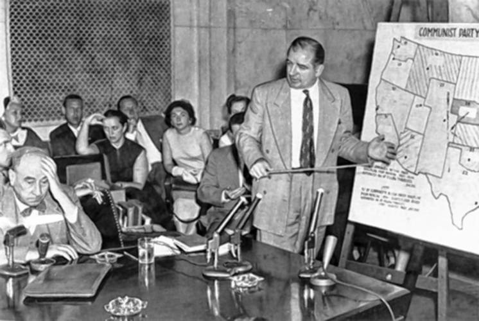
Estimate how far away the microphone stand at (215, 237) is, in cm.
310.5
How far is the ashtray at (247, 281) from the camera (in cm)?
293.2
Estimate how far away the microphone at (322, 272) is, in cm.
296.9
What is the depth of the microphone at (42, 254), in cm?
318.4
